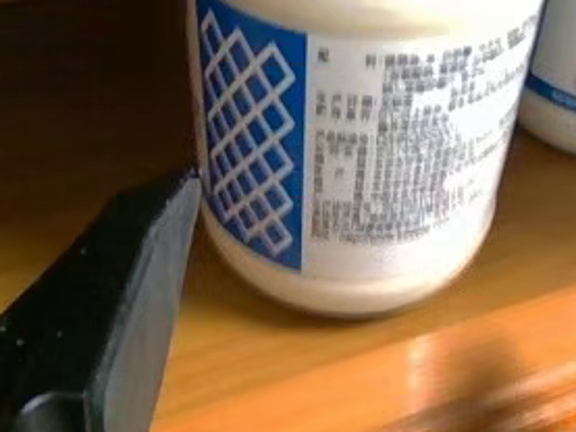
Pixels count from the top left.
- Compare the depth of the surface at [556, 300] and the surface at [152, 314]. Which is farther? Answer in JSON.
- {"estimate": "surface at [556, 300]"}
- Has the surface at [156, 210] got more than 200mm of space between it and the camera? Answer in JSON.
- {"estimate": false}
- The surface at [425, 406] — depth? (Unit: millimeters) Answer in JSON.
- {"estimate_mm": 134}
